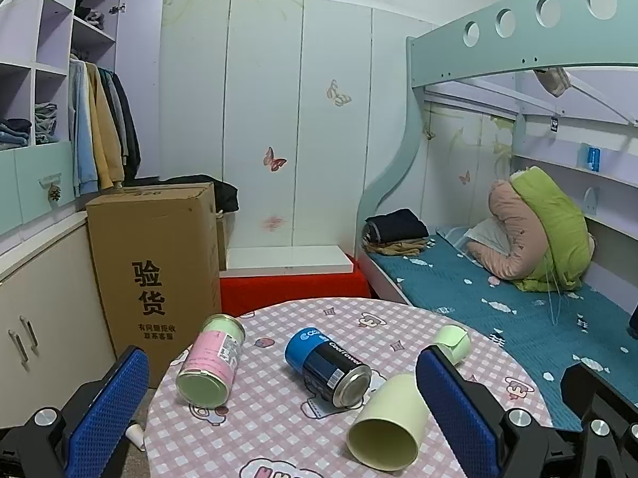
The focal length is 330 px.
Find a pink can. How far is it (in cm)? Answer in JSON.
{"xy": [205, 377], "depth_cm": 36.9}
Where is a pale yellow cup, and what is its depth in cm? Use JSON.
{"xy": [387, 433], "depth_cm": 32.7}
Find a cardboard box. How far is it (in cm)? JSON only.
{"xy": [154, 240], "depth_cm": 109.0}
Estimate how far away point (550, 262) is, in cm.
118.1
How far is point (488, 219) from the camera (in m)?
1.566
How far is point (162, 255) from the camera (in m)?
1.116
